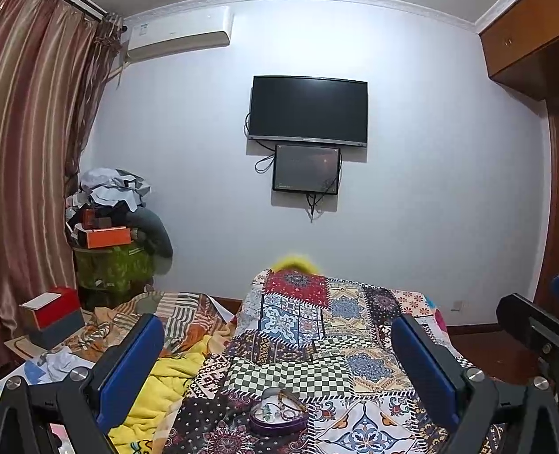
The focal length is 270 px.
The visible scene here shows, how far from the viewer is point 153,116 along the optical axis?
1.734 meters

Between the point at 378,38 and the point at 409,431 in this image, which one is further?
the point at 378,38

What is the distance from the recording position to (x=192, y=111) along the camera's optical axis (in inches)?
67.06

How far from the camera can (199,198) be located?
1766 millimetres

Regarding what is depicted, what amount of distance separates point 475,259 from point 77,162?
10.137 feet

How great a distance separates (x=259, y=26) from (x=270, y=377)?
2063mm

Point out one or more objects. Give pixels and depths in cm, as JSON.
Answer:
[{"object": "yellow blanket", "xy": [152, 401], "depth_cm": 43.6}, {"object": "small purple heart-shaped tin", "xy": [279, 424], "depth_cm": 35.5}]

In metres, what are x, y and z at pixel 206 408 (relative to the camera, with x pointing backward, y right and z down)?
(-0.402, -0.133, 0.329)

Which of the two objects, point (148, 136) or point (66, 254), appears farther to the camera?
point (148, 136)

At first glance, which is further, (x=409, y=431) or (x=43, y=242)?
(x=43, y=242)

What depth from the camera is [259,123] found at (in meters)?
1.612

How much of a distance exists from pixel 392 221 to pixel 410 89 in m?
0.926

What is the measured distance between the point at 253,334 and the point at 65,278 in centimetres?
145.7

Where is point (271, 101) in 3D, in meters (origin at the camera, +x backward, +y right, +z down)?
(-1.588, -0.052, -0.790)

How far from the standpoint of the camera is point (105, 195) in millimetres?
1443

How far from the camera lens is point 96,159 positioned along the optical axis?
1807 millimetres

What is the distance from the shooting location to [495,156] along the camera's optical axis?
151.0cm

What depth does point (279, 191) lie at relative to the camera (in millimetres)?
1675
